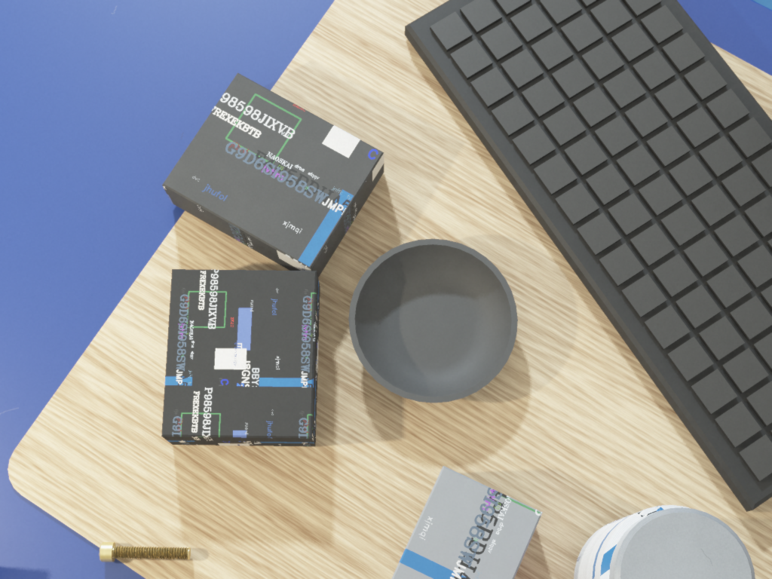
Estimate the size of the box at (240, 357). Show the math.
Physical size ≈ 8.4 cm
Edge pixels: (238, 444), (243, 269)
Apparent size = √((243 - 238)² + (444 - 269)²) = 175 px
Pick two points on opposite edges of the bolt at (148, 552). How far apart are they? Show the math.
Physical size ≈ 4.2 cm
Edge pixels: (99, 552), (190, 552)
Apparent size = 190 - 99 = 91 px
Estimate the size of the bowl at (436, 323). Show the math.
Physical size ≈ 8.2 cm
Edge pixels: (374, 261), (492, 379)
Apparent size = √((492 - 374)² + (379 - 261)²) = 167 px
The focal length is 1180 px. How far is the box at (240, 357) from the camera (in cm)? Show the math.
Distance = focal length · physical size / apparent size = 1180 · 8.4 / 175 = 56.6 cm
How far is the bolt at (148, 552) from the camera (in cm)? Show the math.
Distance = focal length · physical size / apparent size = 1180 · 4.2 / 91 = 54.5 cm
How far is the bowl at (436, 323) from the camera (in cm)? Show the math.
Distance = focal length · physical size / apparent size = 1180 · 8.2 / 167 = 57.9 cm
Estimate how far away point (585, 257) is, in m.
0.588
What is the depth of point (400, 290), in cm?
59.4
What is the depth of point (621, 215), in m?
0.591
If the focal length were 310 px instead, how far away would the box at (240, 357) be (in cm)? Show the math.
Distance = focal length · physical size / apparent size = 310 · 8.4 / 175 = 14.9 cm
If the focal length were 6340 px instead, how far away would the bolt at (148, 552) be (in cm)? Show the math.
Distance = focal length · physical size / apparent size = 6340 · 4.2 / 91 = 292.6 cm
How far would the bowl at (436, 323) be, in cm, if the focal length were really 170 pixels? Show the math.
Distance = focal length · physical size / apparent size = 170 · 8.2 / 167 = 8.3 cm
